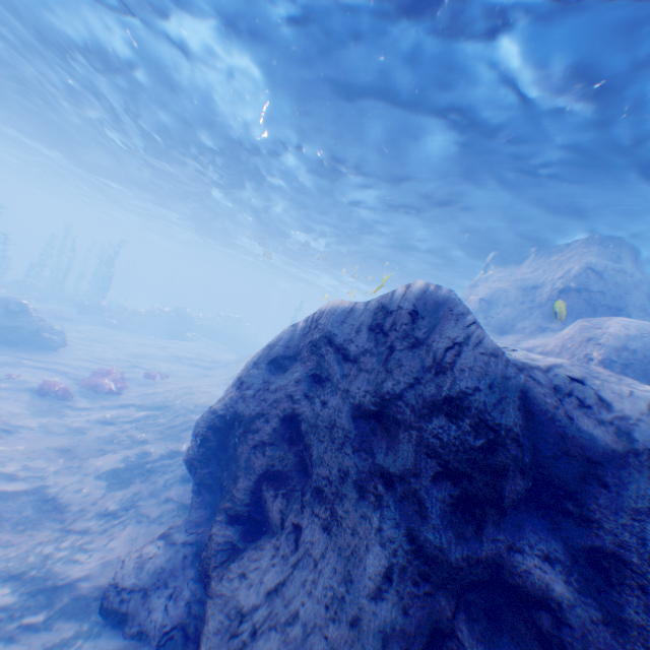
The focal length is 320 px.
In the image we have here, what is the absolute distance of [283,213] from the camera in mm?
22000

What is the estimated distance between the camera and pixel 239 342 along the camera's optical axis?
146 ft

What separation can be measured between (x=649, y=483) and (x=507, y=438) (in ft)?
4.33

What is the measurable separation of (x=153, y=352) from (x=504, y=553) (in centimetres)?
2488

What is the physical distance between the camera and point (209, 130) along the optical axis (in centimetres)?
1444

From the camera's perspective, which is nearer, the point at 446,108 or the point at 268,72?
the point at 446,108

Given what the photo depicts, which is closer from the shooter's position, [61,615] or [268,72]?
[61,615]

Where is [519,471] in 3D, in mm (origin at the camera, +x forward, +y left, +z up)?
(3461, -2071, -1563)

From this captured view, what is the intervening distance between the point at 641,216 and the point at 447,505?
1239 cm

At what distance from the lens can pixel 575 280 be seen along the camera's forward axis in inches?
430

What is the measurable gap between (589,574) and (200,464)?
6580 millimetres

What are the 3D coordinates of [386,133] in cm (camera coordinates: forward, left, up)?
(1067, -202, 629)

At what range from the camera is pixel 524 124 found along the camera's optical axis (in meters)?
8.50

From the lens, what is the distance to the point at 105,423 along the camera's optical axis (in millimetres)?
11289

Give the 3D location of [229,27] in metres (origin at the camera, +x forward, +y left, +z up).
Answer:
(8.72, 2.57, 7.97)

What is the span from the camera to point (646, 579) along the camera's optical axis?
2.96m

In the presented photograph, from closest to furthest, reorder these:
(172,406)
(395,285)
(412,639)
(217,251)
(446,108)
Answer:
(412,639), (446,108), (172,406), (395,285), (217,251)

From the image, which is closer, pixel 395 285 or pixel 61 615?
pixel 61 615

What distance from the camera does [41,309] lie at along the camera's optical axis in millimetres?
26094

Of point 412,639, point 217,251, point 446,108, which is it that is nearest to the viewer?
point 412,639

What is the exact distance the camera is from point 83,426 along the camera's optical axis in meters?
10.9

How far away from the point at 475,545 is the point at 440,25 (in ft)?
30.6

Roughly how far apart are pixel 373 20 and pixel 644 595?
33.8 ft
